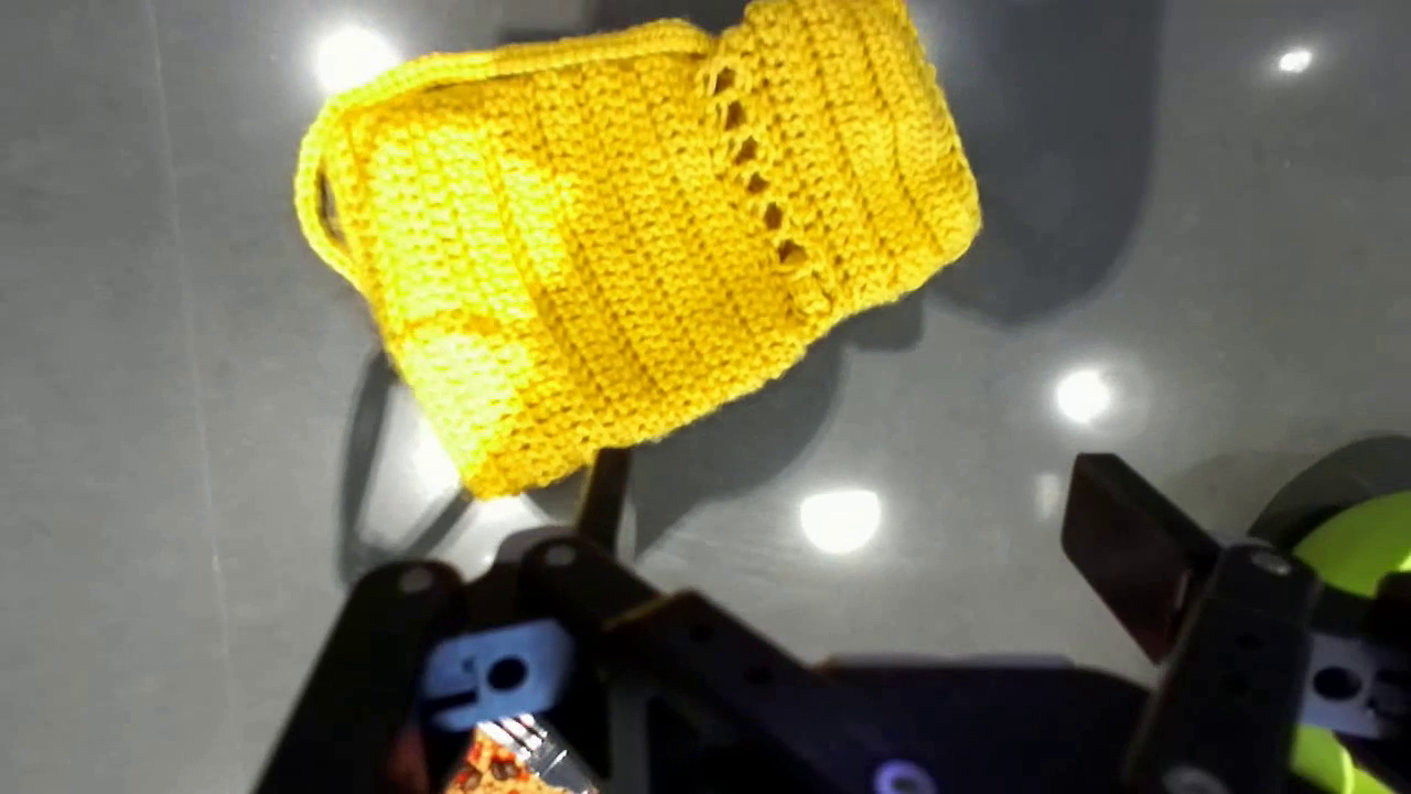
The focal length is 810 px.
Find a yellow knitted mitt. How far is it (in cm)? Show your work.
Position in the image: (616, 221)
Edge pixels: (374, 316), (937, 83)
Size in pixels = √((937 - 374)² + (316 - 83)²) = 609 px
True size ≈ 26.2 cm
Distance = focal length × true size / size in pixels = 810 × 26.2 / 609 = 34.8 cm
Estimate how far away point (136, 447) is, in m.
0.343
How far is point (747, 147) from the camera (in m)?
0.350
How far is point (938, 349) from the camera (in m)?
0.406
